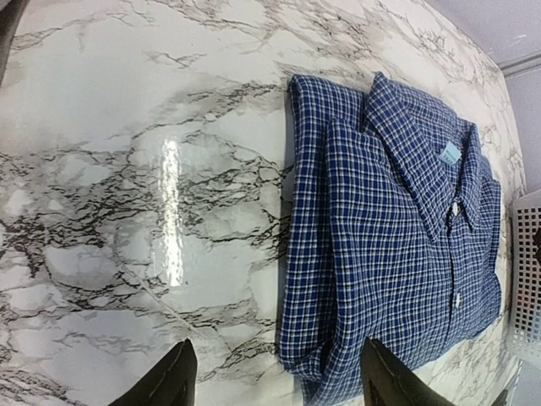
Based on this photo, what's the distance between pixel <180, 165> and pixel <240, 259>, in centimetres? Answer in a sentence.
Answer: The distance from pixel <180, 165> to pixel <240, 259> is 6 cm.
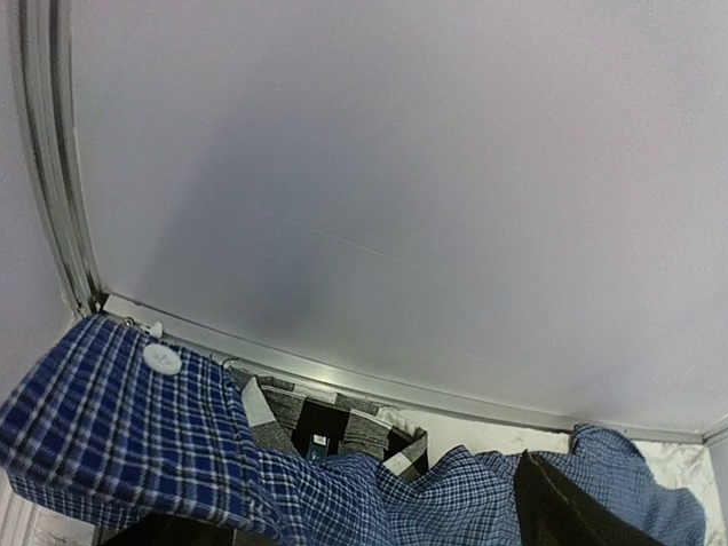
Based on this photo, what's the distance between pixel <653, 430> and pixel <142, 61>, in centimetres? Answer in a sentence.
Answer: The distance from pixel <653, 430> to pixel <142, 61> is 85 cm.
